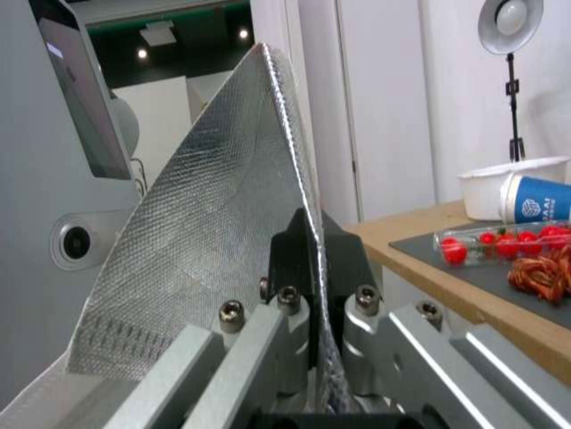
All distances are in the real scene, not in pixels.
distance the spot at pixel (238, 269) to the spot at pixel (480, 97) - 126.4 centimetres.
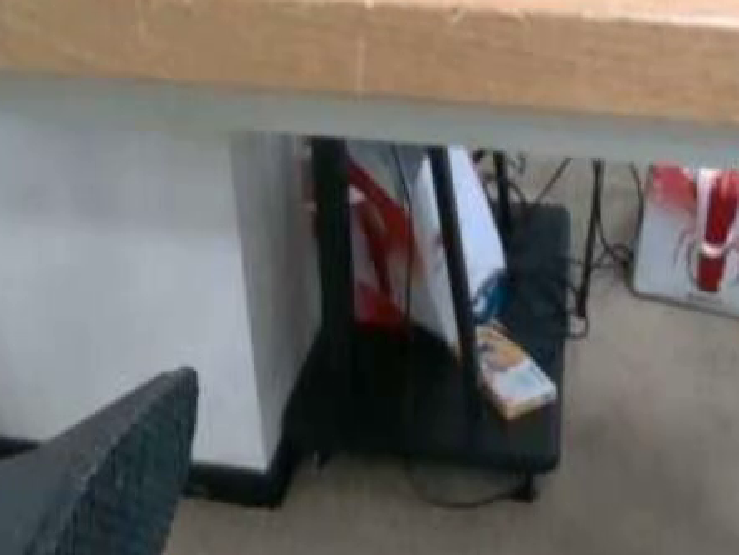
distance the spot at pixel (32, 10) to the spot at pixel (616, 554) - 100.5 centimetres.
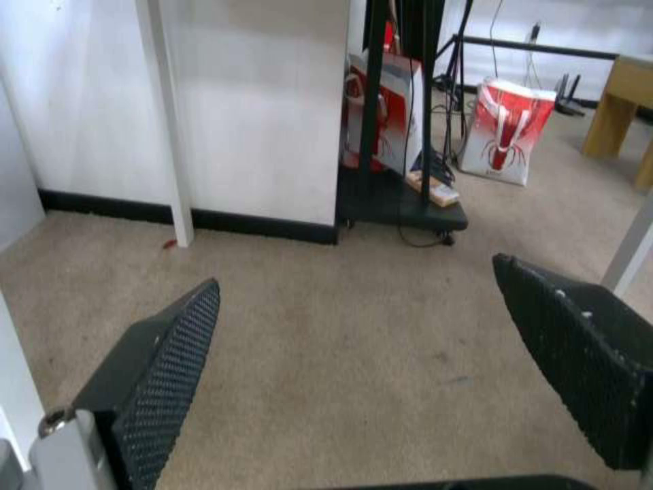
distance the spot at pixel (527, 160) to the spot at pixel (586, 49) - 189.2 centimetres.
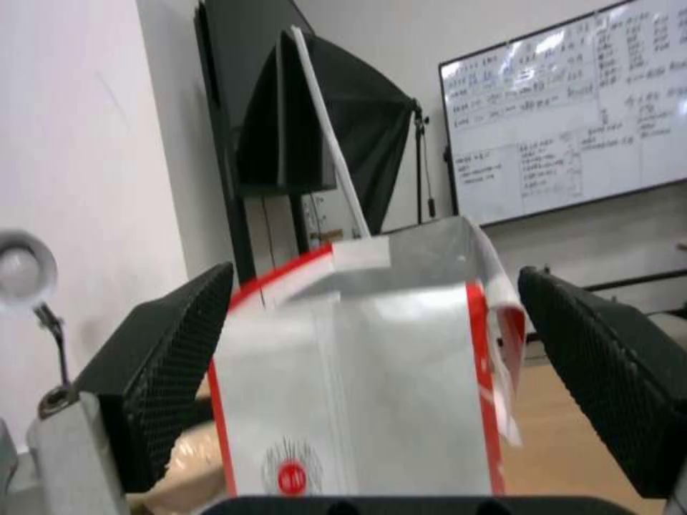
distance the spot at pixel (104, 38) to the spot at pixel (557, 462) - 112.7 centimetres.
